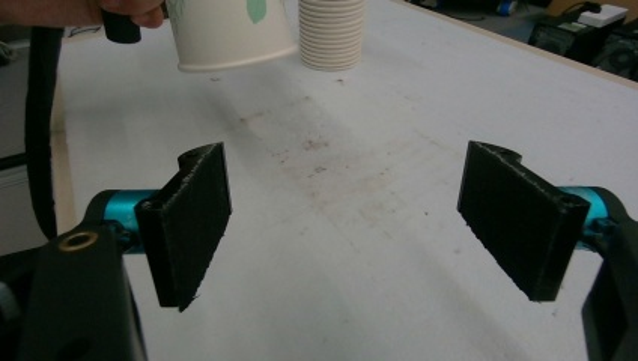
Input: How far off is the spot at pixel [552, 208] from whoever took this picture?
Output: Looking through the camera, the spot at pixel [552, 208] is about 7.2 cm away.
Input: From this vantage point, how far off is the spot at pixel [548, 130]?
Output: The distance from the camera to the spot at pixel [548, 130] is 28.4 cm.
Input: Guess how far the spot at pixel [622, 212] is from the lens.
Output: The depth at the spot at pixel [622, 212] is 7.8 cm.
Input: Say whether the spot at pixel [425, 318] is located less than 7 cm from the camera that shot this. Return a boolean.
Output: false
